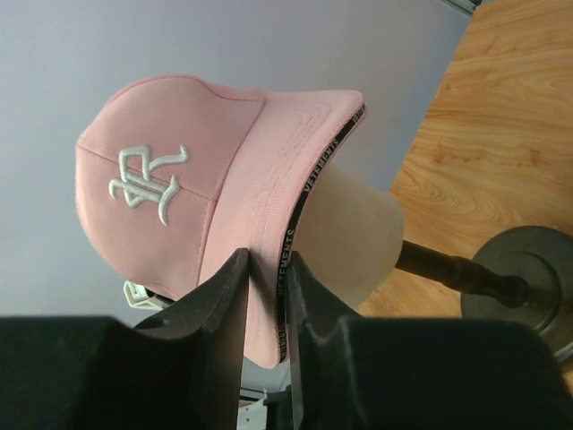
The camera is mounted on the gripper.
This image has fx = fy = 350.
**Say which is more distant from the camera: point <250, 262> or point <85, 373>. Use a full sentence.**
Measured from the camera, the farther of point <250, 262> and point <85, 373> is point <250, 262>.

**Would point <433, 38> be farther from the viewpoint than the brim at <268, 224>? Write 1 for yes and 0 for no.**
1

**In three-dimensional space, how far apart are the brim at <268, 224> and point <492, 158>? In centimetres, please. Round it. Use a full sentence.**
Taking depth into account, the brim at <268, 224> and point <492, 158> are 47 cm apart.

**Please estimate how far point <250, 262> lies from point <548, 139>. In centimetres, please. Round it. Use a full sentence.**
The Euclidean distance from point <250, 262> to point <548, 139> measures 45 cm.

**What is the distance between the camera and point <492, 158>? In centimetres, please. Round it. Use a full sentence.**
From where the picture was taken, point <492, 158> is about 49 cm away.

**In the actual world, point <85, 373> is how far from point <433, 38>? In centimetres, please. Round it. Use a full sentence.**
The actual distance between point <85, 373> and point <433, 38> is close to 83 cm.

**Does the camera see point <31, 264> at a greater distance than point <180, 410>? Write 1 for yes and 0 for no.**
1

